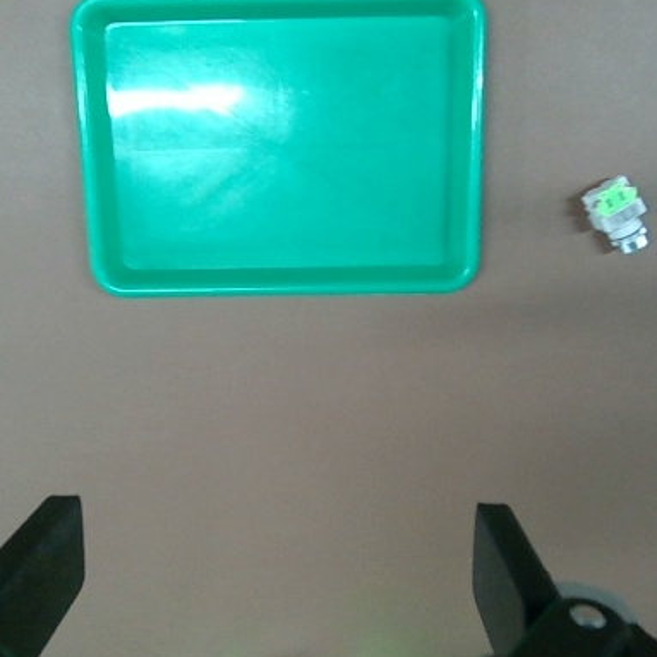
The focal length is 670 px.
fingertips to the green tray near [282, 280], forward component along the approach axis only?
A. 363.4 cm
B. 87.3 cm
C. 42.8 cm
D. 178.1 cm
C
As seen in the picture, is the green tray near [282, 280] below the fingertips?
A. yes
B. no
B
